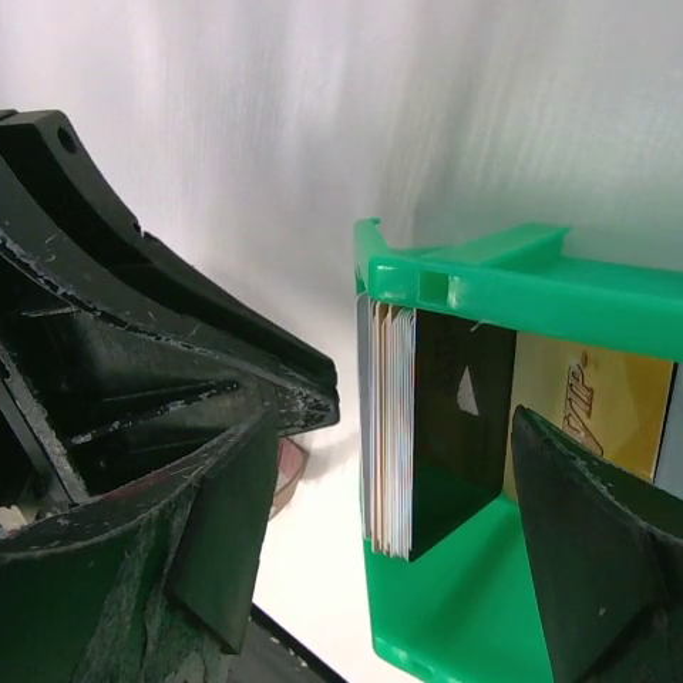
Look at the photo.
(1) Must the end effector translate rightward to align with the green tray seen at (456, 618)?
Solution: yes
(2) Give me the range from the camera to the green tray seen at (456, 618). Measure in centimeters. Spell it out.
Solution: seventeen centimetres
